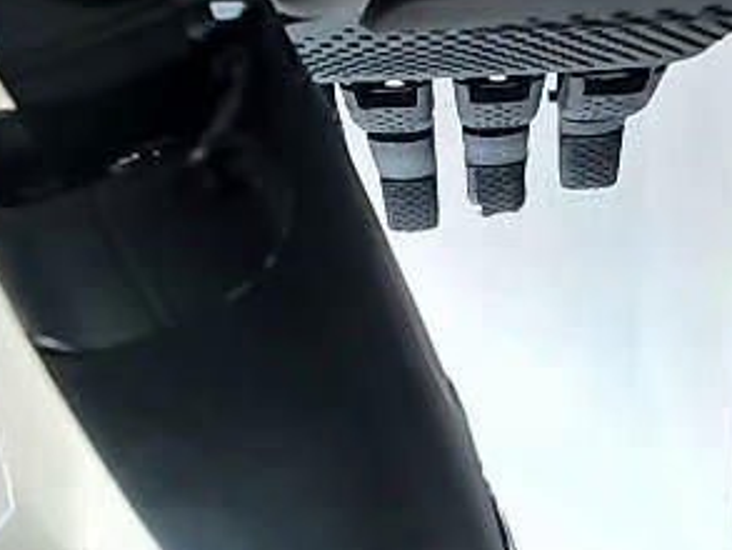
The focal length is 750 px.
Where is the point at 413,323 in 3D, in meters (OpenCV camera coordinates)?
(0.005, 0.005, 0.072)

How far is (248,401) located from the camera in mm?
65

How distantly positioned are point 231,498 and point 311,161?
0.106 ft

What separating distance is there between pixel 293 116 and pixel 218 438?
29 millimetres

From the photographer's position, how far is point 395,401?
69 millimetres

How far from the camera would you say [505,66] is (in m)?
0.103

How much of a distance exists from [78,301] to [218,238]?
0.041ft

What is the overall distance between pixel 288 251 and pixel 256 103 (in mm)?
12

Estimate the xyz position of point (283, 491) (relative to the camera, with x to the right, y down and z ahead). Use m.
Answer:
(-0.007, 0.020, 0.070)

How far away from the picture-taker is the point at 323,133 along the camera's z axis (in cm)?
6.5

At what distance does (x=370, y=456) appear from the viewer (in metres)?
0.070

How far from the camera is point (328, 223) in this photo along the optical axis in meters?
0.064

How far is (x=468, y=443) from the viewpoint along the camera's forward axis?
79 mm

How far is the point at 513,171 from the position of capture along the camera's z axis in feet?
0.565

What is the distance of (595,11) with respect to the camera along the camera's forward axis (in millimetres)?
64

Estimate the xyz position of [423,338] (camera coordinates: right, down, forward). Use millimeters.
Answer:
(6, 6, 74)

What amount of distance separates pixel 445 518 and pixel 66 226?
0.150 feet

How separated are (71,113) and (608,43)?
0.201ft
